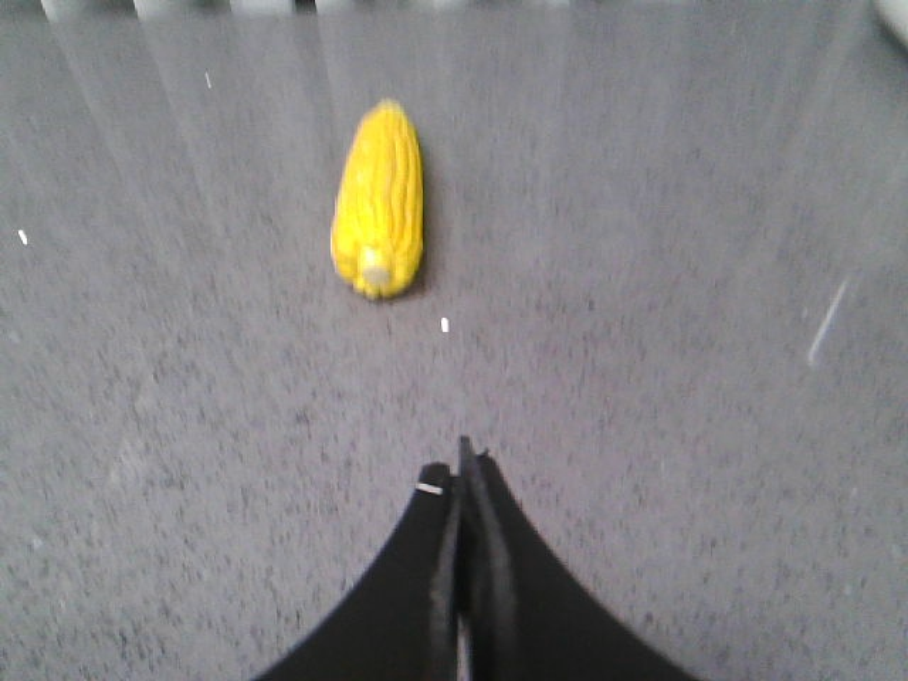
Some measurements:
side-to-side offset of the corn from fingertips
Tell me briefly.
For the corn: 44mm left.
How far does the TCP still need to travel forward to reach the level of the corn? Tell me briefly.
267mm more.
